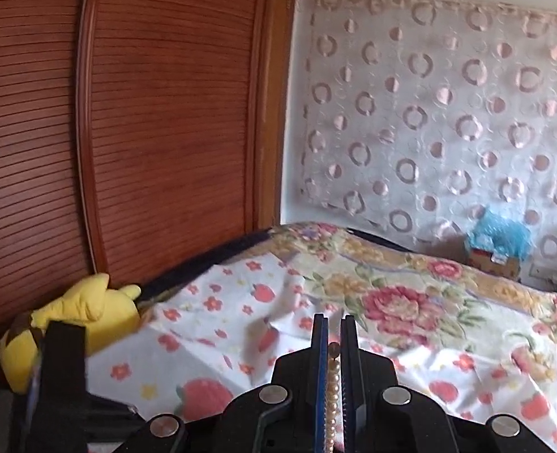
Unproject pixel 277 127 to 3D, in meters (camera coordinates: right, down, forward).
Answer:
(-0.018, -0.667, 2.305)

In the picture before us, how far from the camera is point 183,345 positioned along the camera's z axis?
0.52 metres

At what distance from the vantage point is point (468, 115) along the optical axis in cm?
164.9

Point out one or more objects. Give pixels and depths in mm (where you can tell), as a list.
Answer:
- yellow plush toy [76, 312]: 655 mm
- pearl necklace [331, 397]
- wooden wardrobe [53, 114]: 759 mm

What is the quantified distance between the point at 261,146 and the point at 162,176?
49.8cm

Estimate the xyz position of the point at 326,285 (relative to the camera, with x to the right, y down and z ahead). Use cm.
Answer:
(16.6, 20.7, 120.3)

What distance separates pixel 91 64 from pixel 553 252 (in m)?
2.23

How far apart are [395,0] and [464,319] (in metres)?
1.81

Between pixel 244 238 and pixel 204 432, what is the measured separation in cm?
135.4

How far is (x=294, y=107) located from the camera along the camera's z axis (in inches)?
90.73

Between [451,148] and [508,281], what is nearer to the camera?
[508,281]

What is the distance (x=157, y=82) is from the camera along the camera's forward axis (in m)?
0.97

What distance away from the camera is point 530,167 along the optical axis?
151.6 centimetres

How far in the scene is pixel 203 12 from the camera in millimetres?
999

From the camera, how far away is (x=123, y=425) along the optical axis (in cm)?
22.1

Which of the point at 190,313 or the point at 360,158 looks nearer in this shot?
the point at 190,313

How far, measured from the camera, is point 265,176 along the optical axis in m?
2.34

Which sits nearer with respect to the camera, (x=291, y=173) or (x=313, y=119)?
(x=313, y=119)
